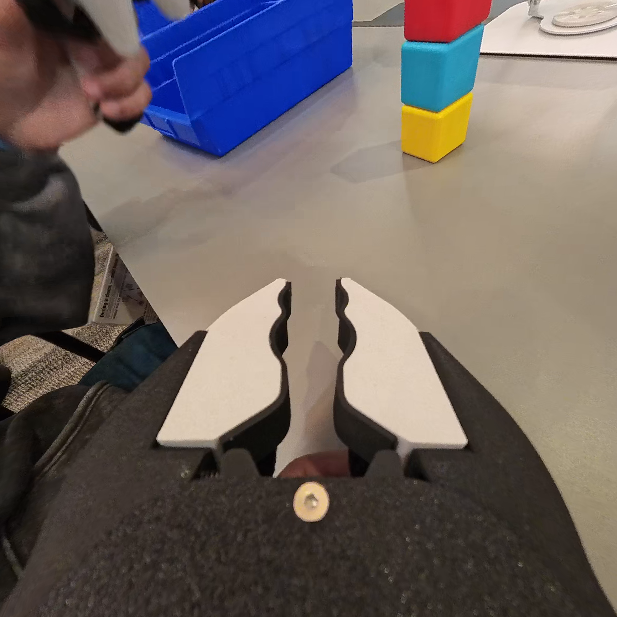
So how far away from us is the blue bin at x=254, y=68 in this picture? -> 0.335 meters
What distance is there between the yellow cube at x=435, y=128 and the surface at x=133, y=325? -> 0.553 meters
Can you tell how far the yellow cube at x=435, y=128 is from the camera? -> 0.233 meters
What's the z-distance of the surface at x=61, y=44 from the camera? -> 0.196 meters
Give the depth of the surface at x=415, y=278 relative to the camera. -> 0.194 meters
